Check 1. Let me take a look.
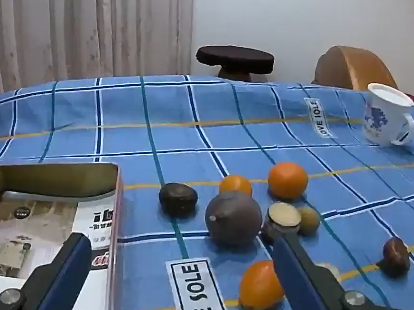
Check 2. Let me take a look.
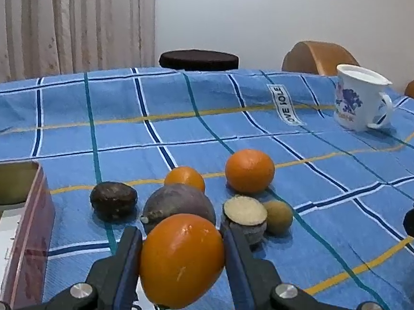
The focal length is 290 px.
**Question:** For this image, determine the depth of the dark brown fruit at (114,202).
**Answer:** Around 224 mm.

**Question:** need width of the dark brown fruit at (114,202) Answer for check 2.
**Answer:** roughly 38 mm

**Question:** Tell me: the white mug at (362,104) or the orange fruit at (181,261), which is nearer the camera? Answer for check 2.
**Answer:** the orange fruit

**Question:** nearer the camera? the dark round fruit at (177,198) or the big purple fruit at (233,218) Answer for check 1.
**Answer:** The big purple fruit is closer.

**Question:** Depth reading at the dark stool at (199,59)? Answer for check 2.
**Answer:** Approximately 2074 mm.

